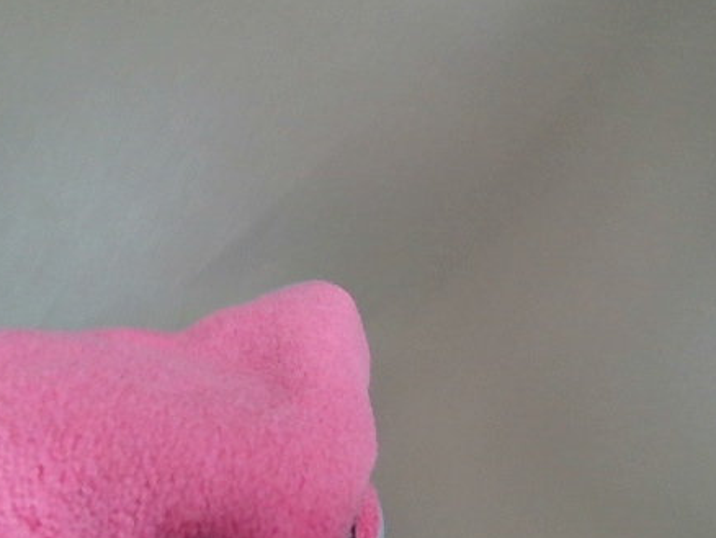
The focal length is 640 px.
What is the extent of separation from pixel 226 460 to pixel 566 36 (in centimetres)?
44.9

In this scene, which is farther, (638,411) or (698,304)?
(698,304)

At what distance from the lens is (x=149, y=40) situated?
0.357 m

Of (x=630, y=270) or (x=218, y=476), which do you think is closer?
(x=218, y=476)

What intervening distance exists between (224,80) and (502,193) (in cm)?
19.6

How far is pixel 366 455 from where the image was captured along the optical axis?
13.6cm

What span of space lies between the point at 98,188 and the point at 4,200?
0.045 meters

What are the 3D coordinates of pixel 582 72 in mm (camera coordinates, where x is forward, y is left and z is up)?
(476, -169, 148)

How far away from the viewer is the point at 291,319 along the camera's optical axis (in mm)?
164

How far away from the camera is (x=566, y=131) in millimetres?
462

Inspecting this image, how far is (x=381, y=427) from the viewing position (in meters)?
0.374

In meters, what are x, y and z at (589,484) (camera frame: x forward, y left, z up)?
(0.424, -0.156, -0.146)

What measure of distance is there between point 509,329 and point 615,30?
0.262 meters

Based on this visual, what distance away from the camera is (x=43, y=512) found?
124 mm

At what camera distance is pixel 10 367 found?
0.141 meters

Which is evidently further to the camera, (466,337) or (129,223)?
(466,337)

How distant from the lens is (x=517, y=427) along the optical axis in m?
0.410

